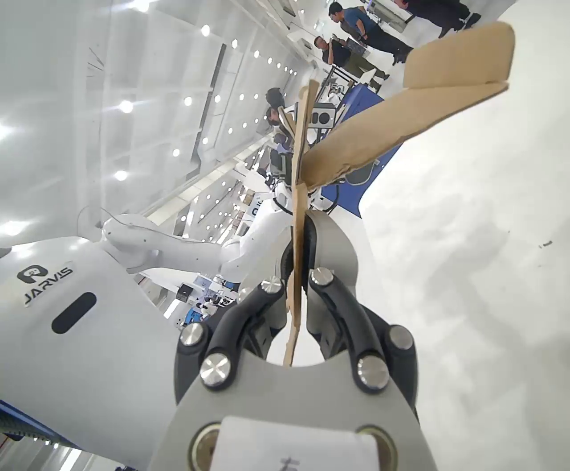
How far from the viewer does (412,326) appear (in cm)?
28.5

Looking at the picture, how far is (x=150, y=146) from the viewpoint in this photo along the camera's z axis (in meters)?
4.263

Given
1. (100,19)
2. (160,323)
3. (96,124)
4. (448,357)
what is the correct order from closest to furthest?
1. (448,357)
2. (160,323)
3. (100,19)
4. (96,124)

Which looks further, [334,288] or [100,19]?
[100,19]

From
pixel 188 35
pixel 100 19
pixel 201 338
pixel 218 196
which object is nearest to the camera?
pixel 201 338

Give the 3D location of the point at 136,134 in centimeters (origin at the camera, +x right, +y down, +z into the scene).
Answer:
(-299.2, -169.6, 384.9)

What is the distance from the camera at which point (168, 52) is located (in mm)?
3632

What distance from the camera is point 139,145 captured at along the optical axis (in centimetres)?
401.6

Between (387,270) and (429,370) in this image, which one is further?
(387,270)

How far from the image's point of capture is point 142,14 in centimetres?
289.8

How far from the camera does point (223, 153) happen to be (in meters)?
6.413

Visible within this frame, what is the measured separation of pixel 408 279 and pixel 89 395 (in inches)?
19.42

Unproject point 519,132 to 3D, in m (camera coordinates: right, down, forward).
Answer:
(0.310, -0.126, 0.276)

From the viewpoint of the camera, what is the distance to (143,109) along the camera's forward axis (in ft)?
12.304

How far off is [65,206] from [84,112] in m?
1.536

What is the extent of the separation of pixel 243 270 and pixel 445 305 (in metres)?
0.446

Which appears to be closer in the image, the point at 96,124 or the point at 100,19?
the point at 100,19

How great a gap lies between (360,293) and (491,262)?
1387 millimetres

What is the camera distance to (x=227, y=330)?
0.067 metres

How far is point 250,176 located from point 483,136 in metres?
6.265

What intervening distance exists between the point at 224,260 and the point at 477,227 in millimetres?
529

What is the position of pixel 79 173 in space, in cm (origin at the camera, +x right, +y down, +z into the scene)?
(-348.2, -82.4, 317.0)

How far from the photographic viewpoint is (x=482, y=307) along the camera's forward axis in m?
0.221
